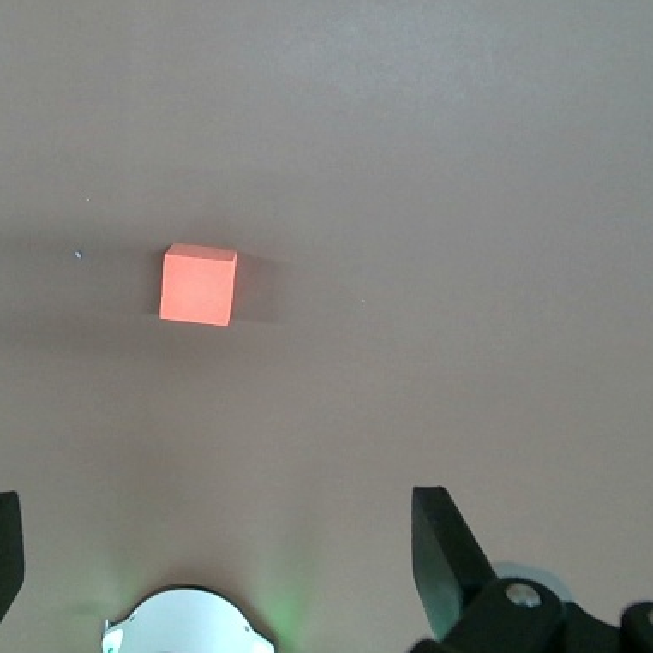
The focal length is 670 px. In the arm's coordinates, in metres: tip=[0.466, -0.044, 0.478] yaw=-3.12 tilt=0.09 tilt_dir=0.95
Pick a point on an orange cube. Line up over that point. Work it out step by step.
Orange cube: pixel (197, 273)
Spot straight below the gripper: (270, 229)
Gap right in the picture ≈ -0.064 m
Gap up in the picture ≈ -0.031 m
Picture right, in the arm's axes = (cos(yaw), sin(yaw)) = (cos(-3.12), sin(-3.12)) = (-1.000, -0.022)
Picture up, in the arm's axes = (-sin(yaw), cos(yaw)) = (0.022, -1.000)
Move = gap right × picture right + gap up × picture up = -0.064 × (-1.000, -0.022) + (-0.031) × (0.022, -1.000) = (0.063, 0.032) m
Goal = tip + move = (0.466, -0.044) + (0.063, 0.032) = (0.529, -0.012) m
Distance to move = √(0.063² + 0.032²) = 0.071 m
Lined up before moving (within 0.02 m)? 0.071 ≥ 0.02, so no
